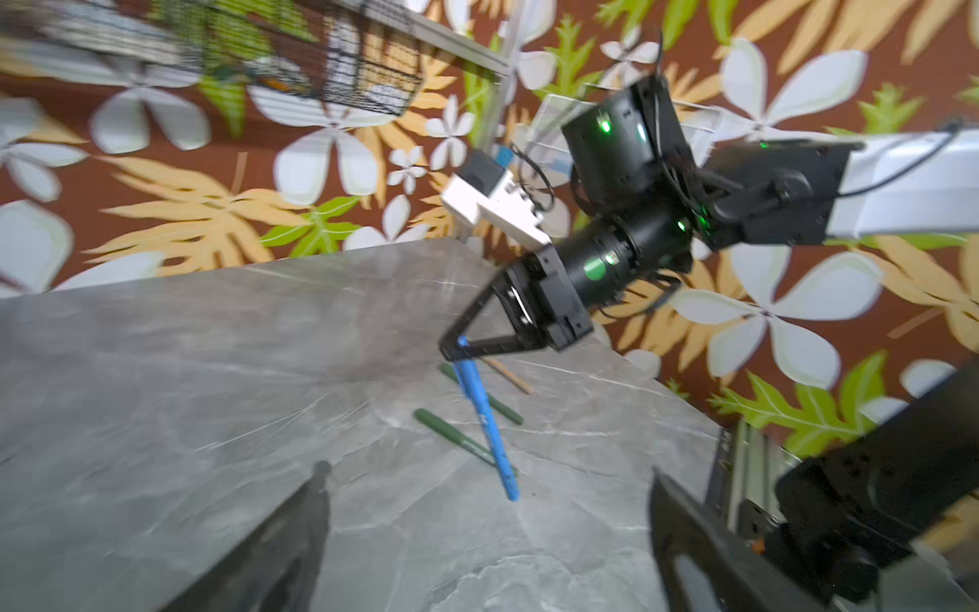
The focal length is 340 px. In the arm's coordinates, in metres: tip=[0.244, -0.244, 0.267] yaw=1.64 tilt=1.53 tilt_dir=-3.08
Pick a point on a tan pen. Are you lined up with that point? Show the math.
Tan pen: at (509, 375)
Spot straight below the gripper: below the picture
Gap right in the picture ≈ 0.113 m
Gap up in the picture ≈ 0.355 m
Picture right, in the arm's axes = (cos(yaw), sin(yaw)) = (cos(1.64), sin(1.64)) = (-0.069, 0.998)
Picture up, in the arm's axes = (-sin(yaw), cos(yaw)) = (-0.998, -0.069)
Move = gap right × picture right + gap up × picture up = 0.113 × (-0.069, 0.998) + 0.355 × (-0.998, -0.069) = (-0.362, 0.088) m
New position = tip + move = (0.244, -0.244) + (-0.362, 0.088) = (-0.118, -0.156) m
Length of the move = √((-0.362)² + 0.088²) = 0.373 m
Lined up (within 0.02 m)? 0.373 ≥ 0.02, so no
